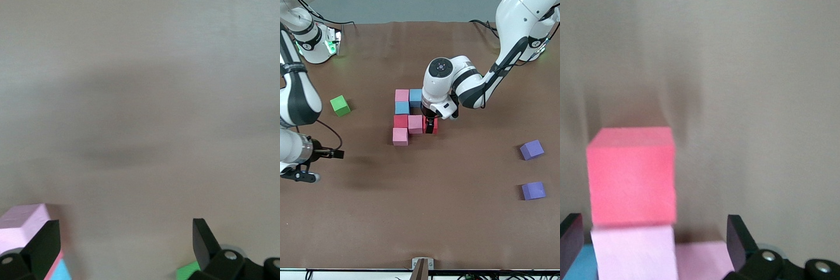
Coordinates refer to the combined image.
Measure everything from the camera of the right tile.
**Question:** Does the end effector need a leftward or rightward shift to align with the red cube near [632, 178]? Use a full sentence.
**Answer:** In this image, the red cube near [632, 178] sits on the gripper's left.

